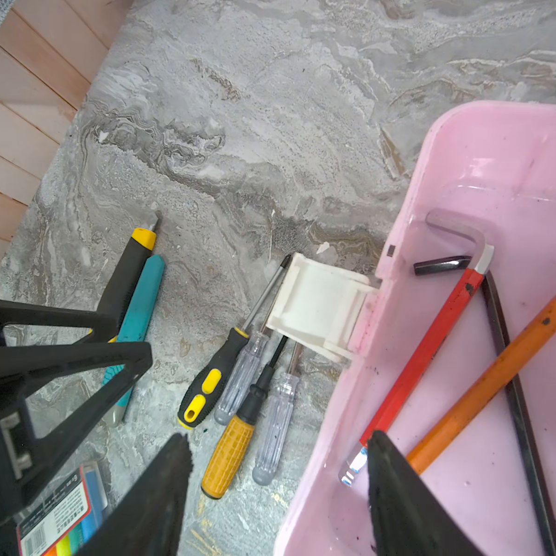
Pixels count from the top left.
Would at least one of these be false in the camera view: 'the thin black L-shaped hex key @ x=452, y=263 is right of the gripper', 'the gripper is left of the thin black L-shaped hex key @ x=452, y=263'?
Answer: no
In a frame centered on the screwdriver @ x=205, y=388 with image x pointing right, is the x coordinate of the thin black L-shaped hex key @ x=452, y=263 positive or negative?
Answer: positive
